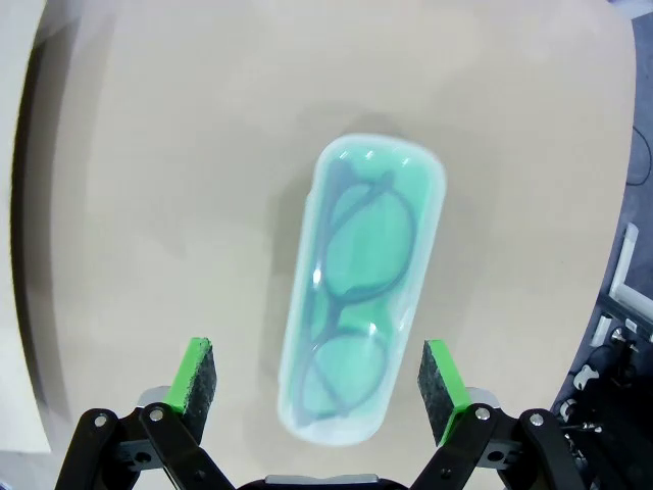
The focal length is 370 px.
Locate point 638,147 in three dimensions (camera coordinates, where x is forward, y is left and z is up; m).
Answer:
(0.913, -1.082, 0.364)

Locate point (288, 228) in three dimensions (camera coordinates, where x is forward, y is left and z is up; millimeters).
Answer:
(192, 20, 12)

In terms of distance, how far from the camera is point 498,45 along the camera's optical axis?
0.162 meters

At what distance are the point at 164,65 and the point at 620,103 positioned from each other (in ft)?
0.897

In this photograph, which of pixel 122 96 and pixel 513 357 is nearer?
pixel 122 96

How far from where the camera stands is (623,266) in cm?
99.7

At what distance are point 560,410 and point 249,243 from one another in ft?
4.829

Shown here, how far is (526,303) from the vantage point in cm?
20.0

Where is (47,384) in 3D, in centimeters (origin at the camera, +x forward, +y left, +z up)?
(22.9, 23.2, -11.0)

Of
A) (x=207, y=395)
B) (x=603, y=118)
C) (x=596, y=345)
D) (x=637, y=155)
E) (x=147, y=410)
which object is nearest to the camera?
(x=147, y=410)

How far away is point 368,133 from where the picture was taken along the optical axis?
0.584 feet

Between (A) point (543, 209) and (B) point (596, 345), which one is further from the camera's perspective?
(B) point (596, 345)

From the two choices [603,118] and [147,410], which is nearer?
[147,410]

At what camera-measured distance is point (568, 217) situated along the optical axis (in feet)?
0.610

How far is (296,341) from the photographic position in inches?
7.77

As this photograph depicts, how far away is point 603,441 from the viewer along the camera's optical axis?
893 millimetres

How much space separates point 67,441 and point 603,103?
492 millimetres

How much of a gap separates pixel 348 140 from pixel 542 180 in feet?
0.367

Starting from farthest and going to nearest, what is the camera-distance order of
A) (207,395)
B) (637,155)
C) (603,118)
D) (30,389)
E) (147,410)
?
(637,155)
(30,389)
(603,118)
(207,395)
(147,410)

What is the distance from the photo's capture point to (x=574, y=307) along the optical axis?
20.0cm

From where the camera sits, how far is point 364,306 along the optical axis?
0.191 m

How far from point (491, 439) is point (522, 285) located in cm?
13.8

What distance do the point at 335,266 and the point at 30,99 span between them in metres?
0.229
